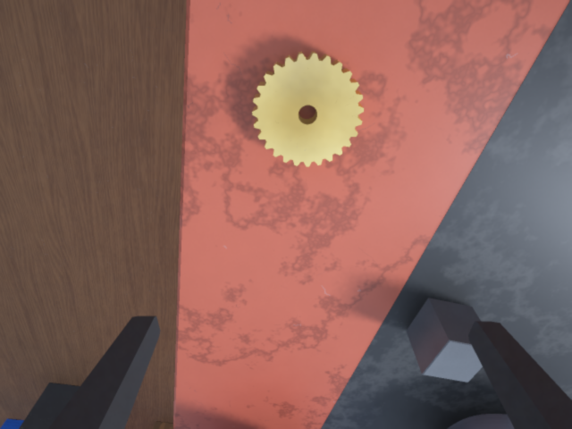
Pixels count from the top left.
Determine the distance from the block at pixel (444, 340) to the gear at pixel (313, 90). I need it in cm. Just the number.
15.2

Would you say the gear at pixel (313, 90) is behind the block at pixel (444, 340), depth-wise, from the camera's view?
No.

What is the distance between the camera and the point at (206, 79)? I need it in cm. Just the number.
14.0

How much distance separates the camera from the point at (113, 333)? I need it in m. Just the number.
1.261

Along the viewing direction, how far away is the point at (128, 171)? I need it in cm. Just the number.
90.0

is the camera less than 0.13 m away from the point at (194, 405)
No.

